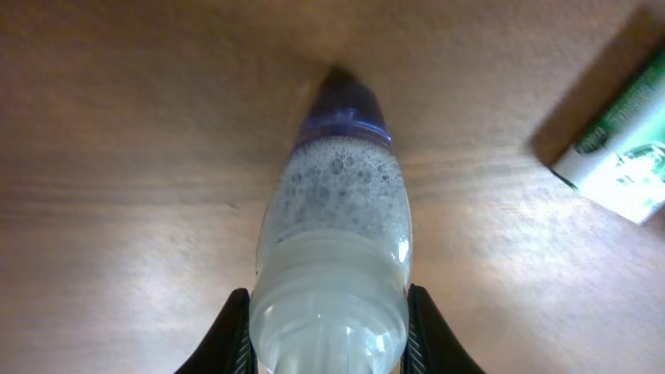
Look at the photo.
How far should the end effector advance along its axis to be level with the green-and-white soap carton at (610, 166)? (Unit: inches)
3.6 inches.
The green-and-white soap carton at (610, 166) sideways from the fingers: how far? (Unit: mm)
Right 144 millimetres.
